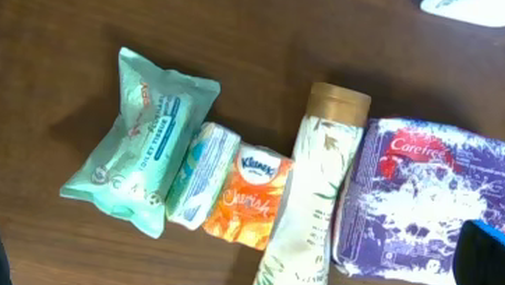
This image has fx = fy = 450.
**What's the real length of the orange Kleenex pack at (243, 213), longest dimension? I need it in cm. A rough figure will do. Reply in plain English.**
At its longest, the orange Kleenex pack at (243, 213) measures roughly 7 centimeters.

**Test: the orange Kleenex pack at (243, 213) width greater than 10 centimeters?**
no

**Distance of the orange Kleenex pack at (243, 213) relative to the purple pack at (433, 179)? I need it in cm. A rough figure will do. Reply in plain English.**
The distance of the purple pack at (433, 179) from the orange Kleenex pack at (243, 213) is about 14 centimeters.

